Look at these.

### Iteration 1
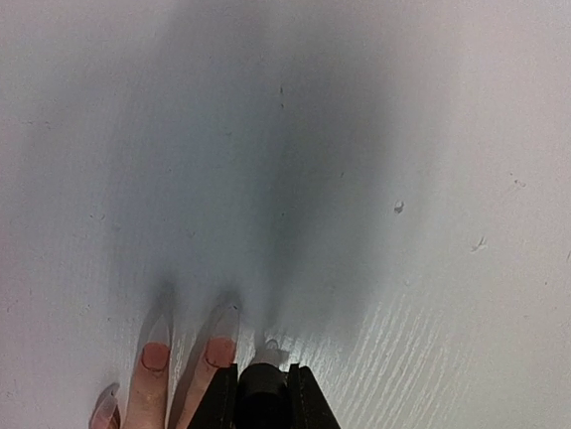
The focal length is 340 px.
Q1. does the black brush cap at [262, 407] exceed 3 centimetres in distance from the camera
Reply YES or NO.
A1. YES


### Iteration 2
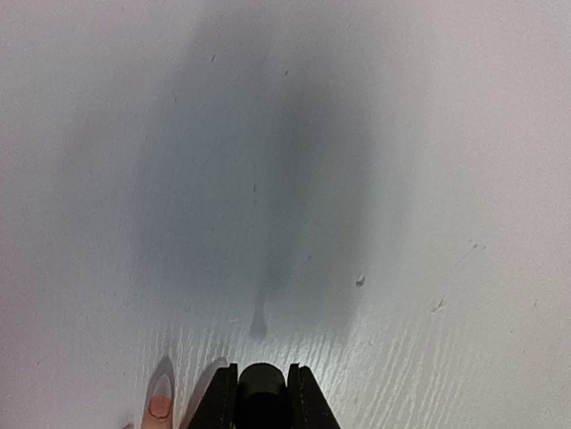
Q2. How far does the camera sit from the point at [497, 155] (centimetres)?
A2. ~14.8 centimetres

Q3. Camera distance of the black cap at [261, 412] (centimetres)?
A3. ~7.0 centimetres


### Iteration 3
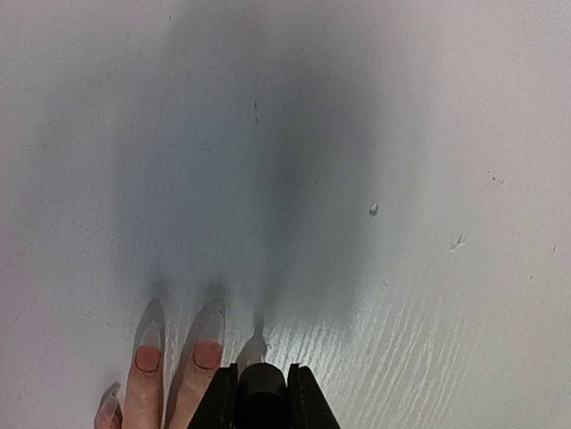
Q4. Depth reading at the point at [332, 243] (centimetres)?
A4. ~13.4 centimetres

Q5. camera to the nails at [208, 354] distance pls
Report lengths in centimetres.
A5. ~12.2 centimetres

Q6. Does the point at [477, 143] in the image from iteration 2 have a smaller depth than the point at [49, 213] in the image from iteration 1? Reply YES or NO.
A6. NO

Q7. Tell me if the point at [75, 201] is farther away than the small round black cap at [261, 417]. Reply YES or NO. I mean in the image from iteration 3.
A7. YES

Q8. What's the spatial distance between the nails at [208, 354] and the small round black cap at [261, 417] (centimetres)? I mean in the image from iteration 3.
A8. ~6.2 centimetres

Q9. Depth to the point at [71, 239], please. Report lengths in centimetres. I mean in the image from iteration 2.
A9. ~14.3 centimetres

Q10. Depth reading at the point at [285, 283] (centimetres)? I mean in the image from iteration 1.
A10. ~12.7 centimetres

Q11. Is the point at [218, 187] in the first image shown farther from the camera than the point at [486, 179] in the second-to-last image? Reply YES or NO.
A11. NO

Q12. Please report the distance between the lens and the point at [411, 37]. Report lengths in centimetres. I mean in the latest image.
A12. ~12.8 centimetres

